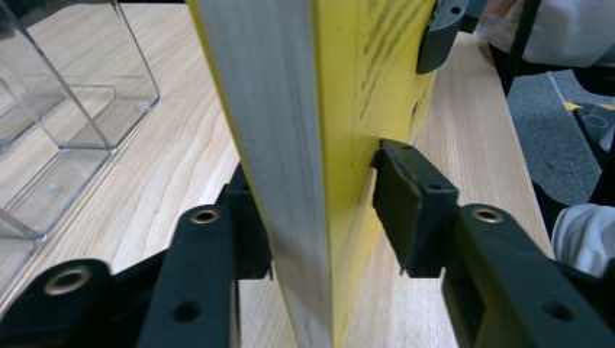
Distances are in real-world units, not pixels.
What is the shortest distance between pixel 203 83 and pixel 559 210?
36.2cm

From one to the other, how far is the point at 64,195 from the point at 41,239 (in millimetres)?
37

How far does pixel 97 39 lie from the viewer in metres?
0.227

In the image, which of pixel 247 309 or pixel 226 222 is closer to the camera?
pixel 226 222

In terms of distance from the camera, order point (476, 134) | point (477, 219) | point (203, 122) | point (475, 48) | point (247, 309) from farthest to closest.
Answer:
point (475, 48), point (203, 122), point (476, 134), point (247, 309), point (477, 219)

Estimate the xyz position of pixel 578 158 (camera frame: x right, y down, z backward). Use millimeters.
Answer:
(961, -55, -1110)

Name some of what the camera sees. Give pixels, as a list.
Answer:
- yellow book (363, 109)

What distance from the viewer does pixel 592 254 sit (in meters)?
0.212

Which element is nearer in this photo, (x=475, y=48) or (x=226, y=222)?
(x=226, y=222)

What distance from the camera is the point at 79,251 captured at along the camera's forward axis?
18.9cm

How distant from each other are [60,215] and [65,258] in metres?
0.037

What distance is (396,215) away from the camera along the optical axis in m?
0.087

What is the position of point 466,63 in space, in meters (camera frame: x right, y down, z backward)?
(0.151, -0.106, -0.299)

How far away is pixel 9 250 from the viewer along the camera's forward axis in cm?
19.2

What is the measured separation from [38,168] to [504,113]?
1.195 ft

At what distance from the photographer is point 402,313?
15.3 cm

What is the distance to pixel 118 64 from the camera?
24.7cm

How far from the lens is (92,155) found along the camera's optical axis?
0.806 ft
